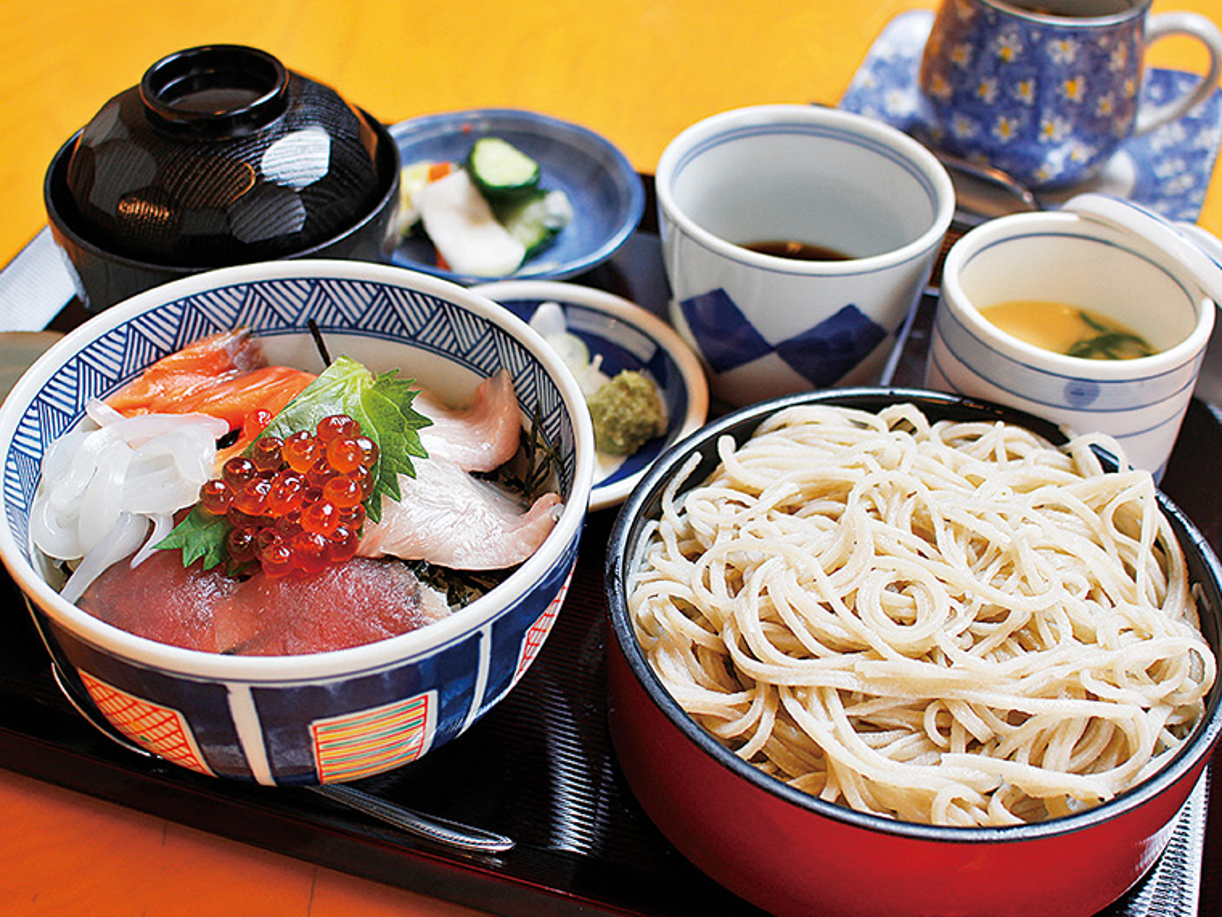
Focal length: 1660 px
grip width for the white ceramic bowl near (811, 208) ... 8.8 centimeters.
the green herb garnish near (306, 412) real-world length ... 7.1 centimeters.
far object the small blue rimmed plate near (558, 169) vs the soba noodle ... The small blue rimmed plate.
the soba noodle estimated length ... 14.4 centimeters.
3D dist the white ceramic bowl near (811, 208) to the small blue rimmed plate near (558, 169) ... 11.7 centimeters.
